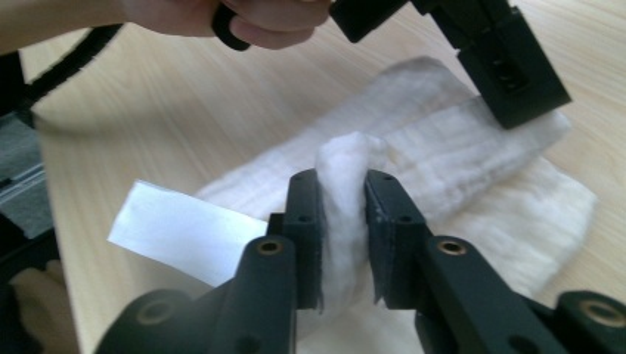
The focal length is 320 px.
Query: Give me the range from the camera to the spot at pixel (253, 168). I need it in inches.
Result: 7.2 in
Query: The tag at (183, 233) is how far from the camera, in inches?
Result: 6.0 in
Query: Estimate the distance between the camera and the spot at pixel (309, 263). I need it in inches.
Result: 2.9 in
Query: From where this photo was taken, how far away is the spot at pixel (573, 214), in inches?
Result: 5.5 in
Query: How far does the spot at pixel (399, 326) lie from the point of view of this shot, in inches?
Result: 5.1 in
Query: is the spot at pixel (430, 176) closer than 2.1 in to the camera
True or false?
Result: false
